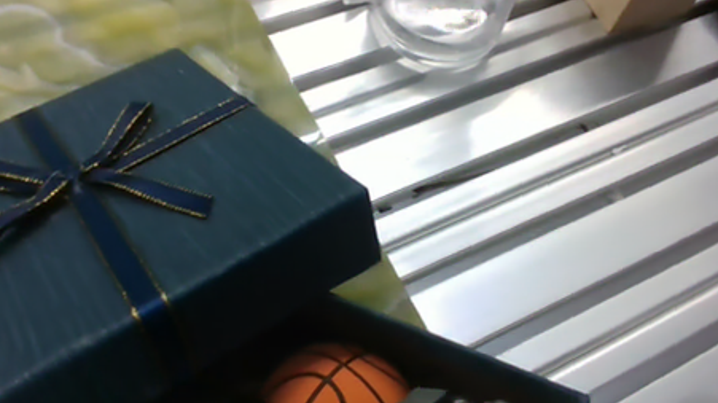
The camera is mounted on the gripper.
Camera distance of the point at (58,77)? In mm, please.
344 mm
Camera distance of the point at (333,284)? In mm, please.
234 mm
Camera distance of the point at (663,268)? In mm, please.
342 mm
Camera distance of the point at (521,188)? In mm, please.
352 mm
